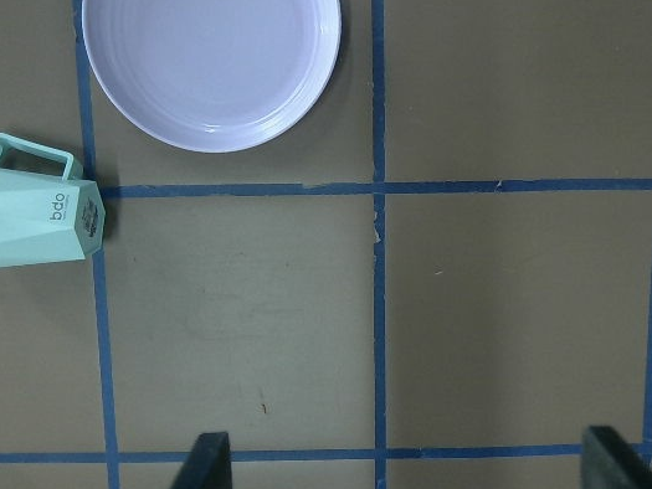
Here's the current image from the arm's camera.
**Question:** How much is the distance from the surface at [297, 236] to the surface at [478, 72]? A rough figure will do.
**Answer:** The surface at [297, 236] and the surface at [478, 72] sit about 0.20 m from each other.

**Question:** How far is the surface at [91, 344] to the surface at [611, 171]? A rough figure will do.
**Answer:** A string stretched from the surface at [91, 344] to the surface at [611, 171] would measure 0.47 m.

**Question:** what depth is the surface at [297, 236] at
A rough figure will do.
**Answer:** The distance from the camera to the surface at [297, 236] comes out to 0.49 m.

**Question:** What distance separates the surface at [611, 171] from the camera? A rough figure will do.
**Answer:** Measured from the camera, the surface at [611, 171] is 0.47 m away.

